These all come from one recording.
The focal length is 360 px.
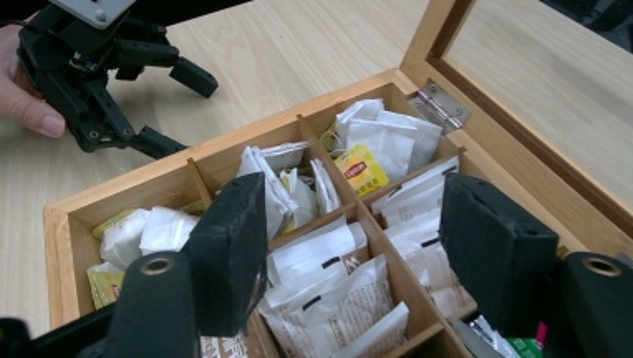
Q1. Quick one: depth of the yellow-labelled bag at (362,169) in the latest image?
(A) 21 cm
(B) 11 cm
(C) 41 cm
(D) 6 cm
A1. (A) 21 cm

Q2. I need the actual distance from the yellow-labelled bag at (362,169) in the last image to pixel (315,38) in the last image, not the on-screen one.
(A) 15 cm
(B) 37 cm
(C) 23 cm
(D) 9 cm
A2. (C) 23 cm

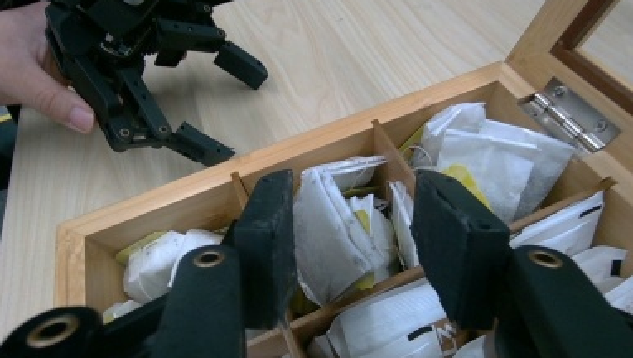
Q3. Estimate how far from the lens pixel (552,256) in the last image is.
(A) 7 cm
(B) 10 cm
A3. (A) 7 cm

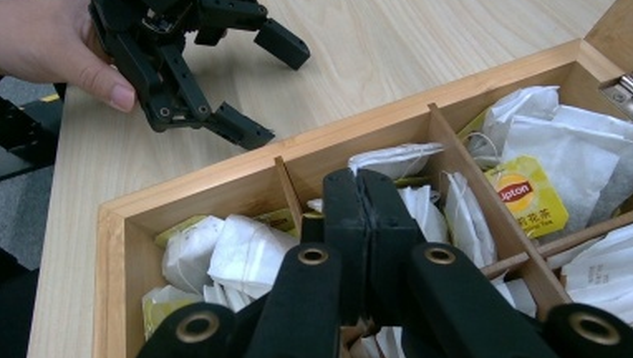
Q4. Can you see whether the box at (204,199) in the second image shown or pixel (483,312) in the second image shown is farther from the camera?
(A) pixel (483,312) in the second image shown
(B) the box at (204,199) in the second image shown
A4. (B) the box at (204,199) in the second image shown

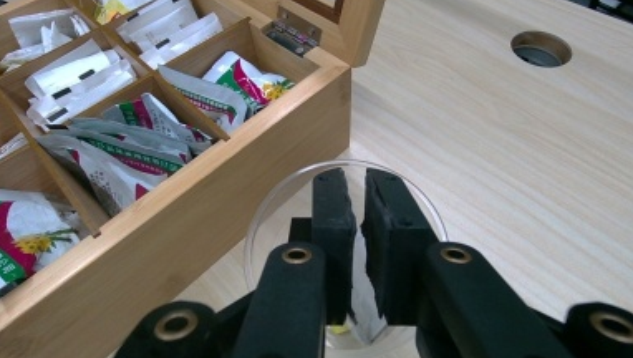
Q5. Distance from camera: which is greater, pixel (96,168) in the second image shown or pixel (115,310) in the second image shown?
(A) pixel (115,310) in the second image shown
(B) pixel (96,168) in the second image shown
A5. (B) pixel (96,168) in the second image shown

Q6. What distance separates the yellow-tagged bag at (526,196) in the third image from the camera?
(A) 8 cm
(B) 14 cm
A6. (B) 14 cm

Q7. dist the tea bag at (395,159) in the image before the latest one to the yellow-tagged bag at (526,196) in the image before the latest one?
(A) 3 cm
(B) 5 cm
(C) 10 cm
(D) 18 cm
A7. (B) 5 cm

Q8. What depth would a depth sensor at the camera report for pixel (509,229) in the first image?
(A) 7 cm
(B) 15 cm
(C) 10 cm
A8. (A) 7 cm

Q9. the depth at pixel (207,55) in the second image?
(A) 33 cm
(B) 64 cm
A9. (A) 33 cm

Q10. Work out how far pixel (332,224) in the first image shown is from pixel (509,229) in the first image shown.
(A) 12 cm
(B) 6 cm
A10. (A) 12 cm

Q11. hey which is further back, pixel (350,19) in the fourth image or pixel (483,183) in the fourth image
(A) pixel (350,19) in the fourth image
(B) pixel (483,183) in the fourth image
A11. (B) pixel (483,183) in the fourth image

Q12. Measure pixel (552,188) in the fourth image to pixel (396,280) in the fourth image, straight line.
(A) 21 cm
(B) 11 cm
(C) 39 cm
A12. (A) 21 cm

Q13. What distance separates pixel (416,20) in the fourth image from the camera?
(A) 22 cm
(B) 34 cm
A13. (B) 34 cm

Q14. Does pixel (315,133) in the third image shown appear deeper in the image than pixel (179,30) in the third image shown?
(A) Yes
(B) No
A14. (B) No

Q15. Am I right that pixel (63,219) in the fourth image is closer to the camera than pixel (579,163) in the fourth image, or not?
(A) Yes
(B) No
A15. (A) Yes

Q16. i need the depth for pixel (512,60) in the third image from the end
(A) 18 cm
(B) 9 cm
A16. (A) 18 cm

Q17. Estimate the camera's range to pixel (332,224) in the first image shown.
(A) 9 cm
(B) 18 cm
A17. (B) 18 cm

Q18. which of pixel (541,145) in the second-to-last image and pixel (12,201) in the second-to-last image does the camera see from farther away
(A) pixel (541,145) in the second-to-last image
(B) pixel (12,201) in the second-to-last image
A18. (B) pixel (12,201) in the second-to-last image

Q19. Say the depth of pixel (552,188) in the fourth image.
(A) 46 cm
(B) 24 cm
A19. (B) 24 cm

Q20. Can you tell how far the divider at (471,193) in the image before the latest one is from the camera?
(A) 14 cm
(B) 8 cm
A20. (A) 14 cm

